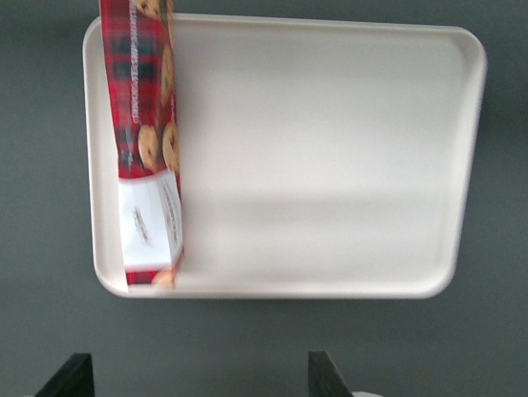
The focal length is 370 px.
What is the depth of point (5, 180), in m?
0.356
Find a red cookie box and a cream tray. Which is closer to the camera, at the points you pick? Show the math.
Red cookie box: at (146, 144), depth ~ 29.7 cm
Cream tray: at (328, 163), depth ~ 36.3 cm
Comparison: 29.7 < 36.3
Closer to the camera: red cookie box
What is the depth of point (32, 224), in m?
0.367
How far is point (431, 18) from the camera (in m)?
0.341
